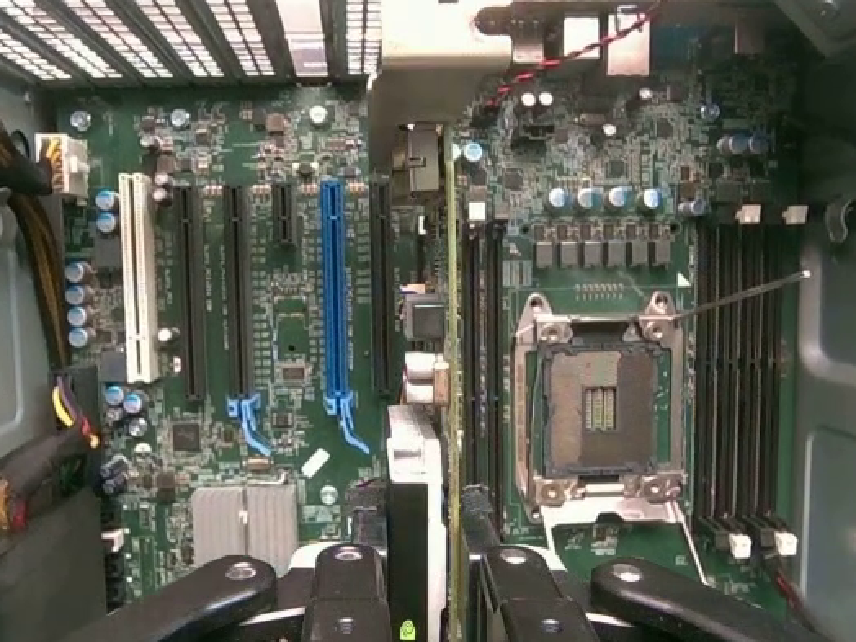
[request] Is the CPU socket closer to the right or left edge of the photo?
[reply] Right
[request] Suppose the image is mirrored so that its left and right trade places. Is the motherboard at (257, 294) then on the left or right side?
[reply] Right
